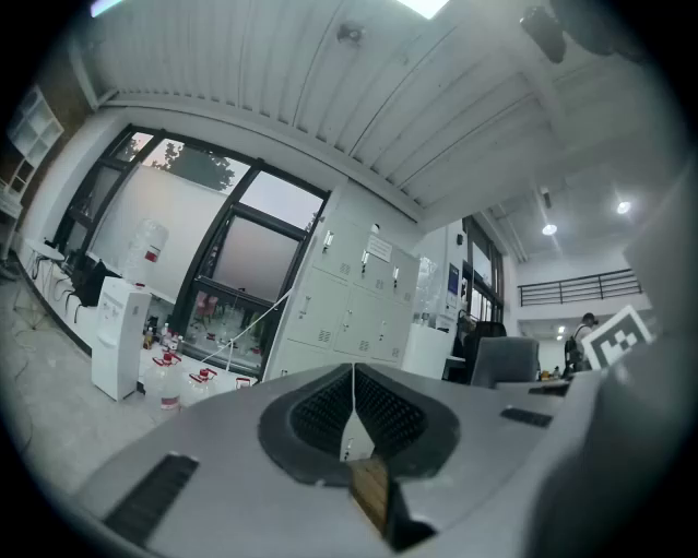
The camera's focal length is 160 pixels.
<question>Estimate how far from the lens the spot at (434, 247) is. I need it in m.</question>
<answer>2.29 meters</answer>
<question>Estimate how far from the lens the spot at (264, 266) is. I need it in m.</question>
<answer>1.65 meters</answer>
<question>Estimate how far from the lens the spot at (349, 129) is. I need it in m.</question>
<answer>1.37 meters</answer>
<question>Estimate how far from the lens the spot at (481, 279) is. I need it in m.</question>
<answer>3.41 meters</answer>
